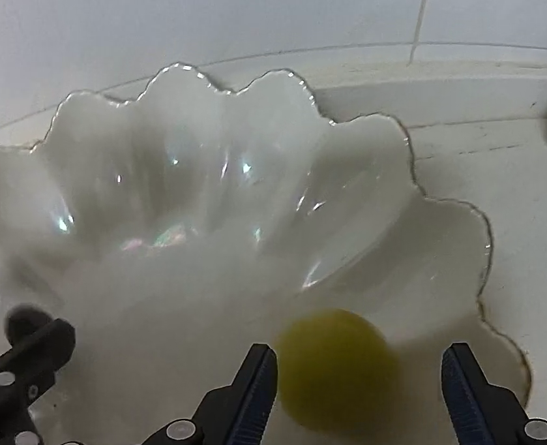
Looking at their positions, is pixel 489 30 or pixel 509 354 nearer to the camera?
pixel 509 354

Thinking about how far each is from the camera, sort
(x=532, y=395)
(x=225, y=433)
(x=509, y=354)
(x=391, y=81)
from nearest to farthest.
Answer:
(x=225, y=433) → (x=509, y=354) → (x=532, y=395) → (x=391, y=81)

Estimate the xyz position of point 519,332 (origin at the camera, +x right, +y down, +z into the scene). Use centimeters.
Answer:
(13.0, 5.9, 18.0)

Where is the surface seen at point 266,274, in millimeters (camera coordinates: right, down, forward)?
(-4, 26, 203)

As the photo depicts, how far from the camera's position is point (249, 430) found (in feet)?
0.280

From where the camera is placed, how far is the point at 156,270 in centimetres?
21.3

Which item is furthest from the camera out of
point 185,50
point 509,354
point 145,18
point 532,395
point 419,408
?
point 185,50

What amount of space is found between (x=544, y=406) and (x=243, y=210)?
0.191m

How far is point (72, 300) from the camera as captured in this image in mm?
203

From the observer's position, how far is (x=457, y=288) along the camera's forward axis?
0.455ft

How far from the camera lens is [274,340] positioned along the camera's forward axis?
180mm

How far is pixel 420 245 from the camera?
15.7 centimetres

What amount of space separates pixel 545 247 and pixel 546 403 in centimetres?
10.1

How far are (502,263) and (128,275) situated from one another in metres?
0.213

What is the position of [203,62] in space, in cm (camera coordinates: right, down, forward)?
(-4.5, -9.4, 22.6)

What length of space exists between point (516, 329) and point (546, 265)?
5.2 centimetres

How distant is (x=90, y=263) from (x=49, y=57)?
0.122m

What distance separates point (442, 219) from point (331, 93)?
121mm

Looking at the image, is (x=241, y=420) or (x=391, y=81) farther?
(x=391, y=81)

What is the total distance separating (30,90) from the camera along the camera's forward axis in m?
0.209

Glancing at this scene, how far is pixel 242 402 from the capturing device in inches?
3.48

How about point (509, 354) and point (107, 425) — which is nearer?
point (509, 354)

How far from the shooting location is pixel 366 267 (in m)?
0.176
